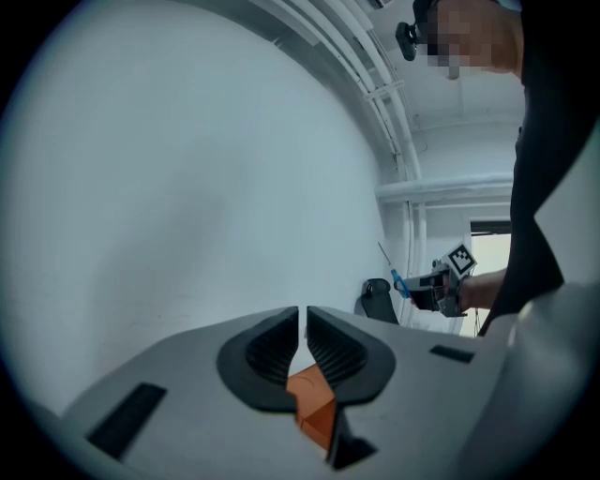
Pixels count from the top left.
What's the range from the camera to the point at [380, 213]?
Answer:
Roughly 159.4 centimetres.
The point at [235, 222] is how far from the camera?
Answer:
Approximately 44.7 centimetres.
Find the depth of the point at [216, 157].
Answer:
The camera is 38.8 centimetres from the point at [216, 157].
